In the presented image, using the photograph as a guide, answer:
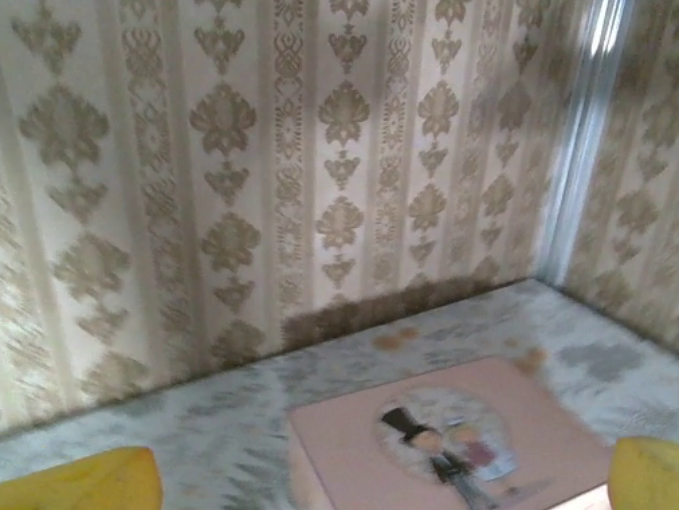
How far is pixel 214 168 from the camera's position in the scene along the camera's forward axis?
554 mm

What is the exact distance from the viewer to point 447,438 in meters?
0.43

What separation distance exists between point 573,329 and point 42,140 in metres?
0.70

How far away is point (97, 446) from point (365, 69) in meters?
0.49

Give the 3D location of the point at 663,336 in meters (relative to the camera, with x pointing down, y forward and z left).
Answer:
(0.125, 0.766, -0.500)

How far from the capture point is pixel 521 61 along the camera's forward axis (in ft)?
2.35

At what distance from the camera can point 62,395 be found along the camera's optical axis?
1.835 ft

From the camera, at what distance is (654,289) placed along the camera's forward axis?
76.7 cm

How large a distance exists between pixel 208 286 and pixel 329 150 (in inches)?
8.19

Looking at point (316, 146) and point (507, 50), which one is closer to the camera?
point (316, 146)

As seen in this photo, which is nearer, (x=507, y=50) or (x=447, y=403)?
(x=447, y=403)

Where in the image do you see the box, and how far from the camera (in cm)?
[450, 470], 39.8 cm

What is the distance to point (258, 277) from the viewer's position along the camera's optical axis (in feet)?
2.07

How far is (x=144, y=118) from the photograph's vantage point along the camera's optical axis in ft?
1.65

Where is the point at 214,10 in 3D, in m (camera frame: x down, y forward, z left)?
(-0.225, 0.496, 0.115)

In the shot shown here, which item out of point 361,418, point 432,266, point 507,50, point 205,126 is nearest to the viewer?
point 361,418

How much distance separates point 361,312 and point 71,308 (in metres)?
0.36

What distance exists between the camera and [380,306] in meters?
0.76
